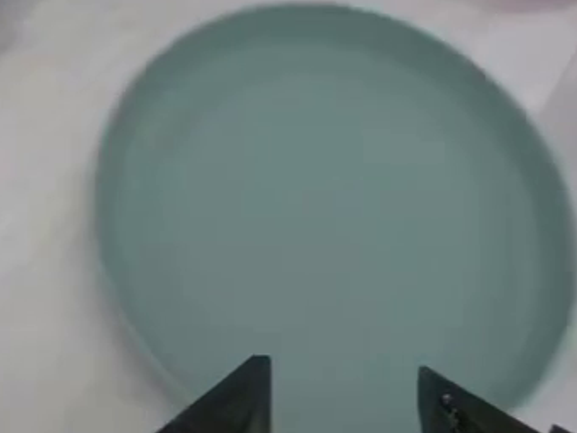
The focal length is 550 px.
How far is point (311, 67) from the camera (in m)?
0.245
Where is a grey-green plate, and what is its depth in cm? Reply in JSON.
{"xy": [336, 216], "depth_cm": 22.2}
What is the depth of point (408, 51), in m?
0.249
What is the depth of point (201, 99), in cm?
22.9
